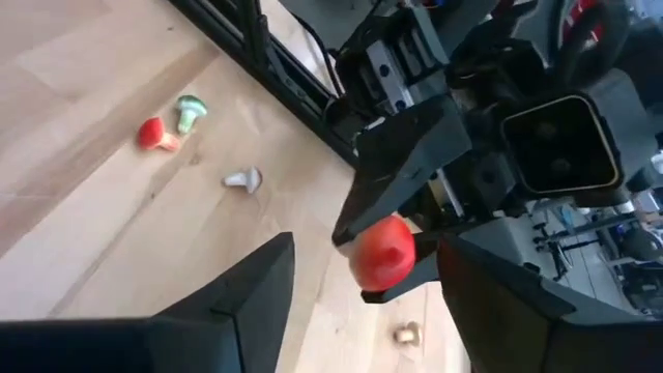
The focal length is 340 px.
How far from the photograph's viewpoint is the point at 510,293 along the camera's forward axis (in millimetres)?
70

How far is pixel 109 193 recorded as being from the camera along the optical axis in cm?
26.1

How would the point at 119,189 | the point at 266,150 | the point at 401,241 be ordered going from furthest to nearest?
the point at 266,150 → the point at 119,189 → the point at 401,241

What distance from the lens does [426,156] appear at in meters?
0.151

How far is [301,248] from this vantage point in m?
0.371

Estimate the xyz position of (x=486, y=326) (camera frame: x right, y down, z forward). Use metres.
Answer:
(0.035, 0.032, 0.077)

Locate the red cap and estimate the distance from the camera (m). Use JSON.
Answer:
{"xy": [382, 255], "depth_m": 0.118}

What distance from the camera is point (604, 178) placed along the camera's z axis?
0.146 meters

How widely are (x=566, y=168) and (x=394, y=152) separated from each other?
0.081 meters

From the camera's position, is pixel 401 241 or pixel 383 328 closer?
pixel 401 241

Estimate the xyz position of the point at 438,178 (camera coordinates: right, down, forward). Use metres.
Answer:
(0.055, -0.005, 0.179)

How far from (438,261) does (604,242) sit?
4.488 m

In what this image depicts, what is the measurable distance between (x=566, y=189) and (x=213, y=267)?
0.871 feet

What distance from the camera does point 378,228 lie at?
124 millimetres

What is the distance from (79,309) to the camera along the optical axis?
8.74 inches

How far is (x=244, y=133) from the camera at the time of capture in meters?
0.379

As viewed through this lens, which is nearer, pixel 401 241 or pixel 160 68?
pixel 401 241

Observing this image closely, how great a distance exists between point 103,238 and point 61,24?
19.2 cm
